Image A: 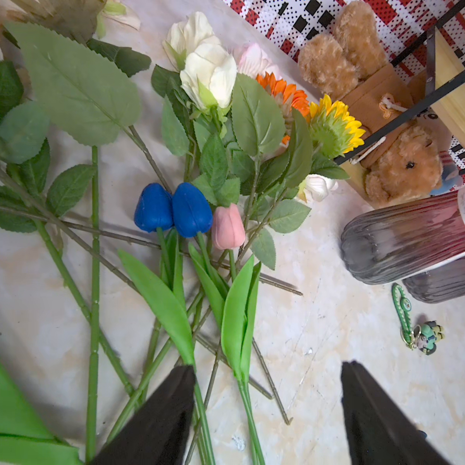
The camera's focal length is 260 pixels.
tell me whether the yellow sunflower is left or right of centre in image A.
Right.
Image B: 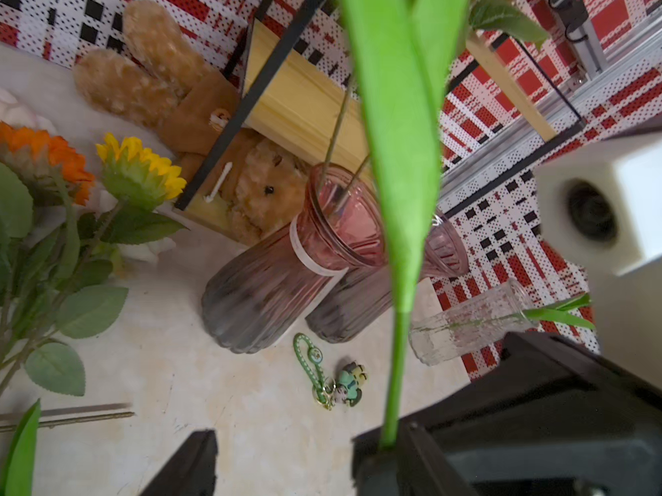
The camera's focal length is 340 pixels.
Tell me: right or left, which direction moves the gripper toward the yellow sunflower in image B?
Left.
